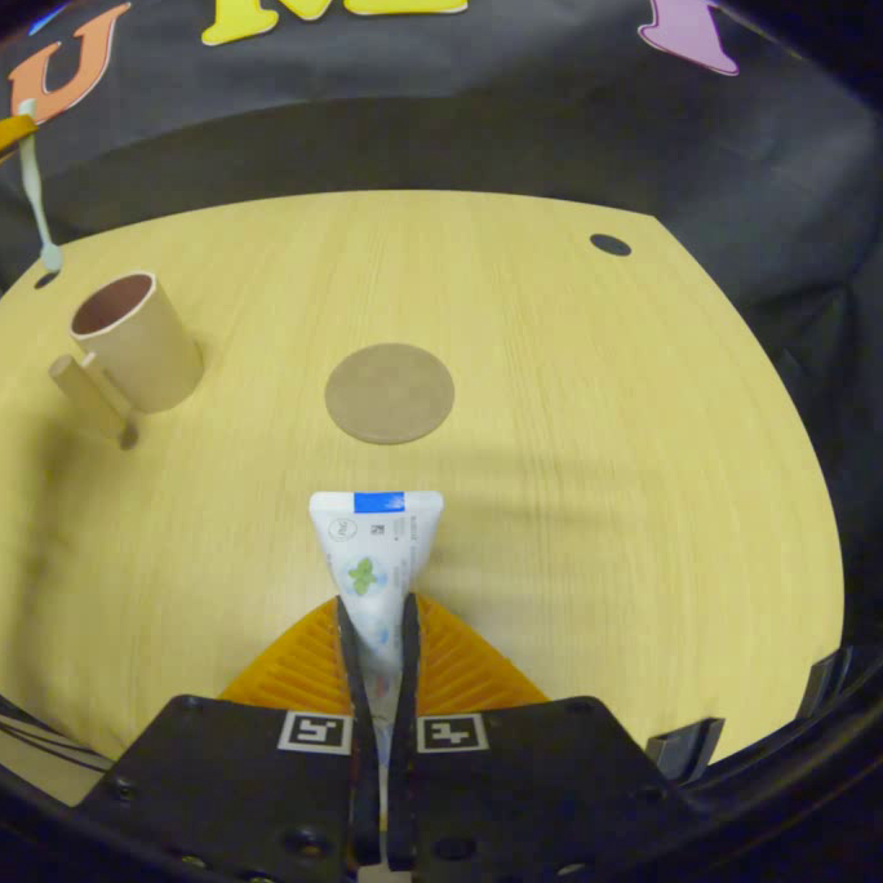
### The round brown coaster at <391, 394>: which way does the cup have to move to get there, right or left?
right

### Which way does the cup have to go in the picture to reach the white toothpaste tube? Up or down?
down

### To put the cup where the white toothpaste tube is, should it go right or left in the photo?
right

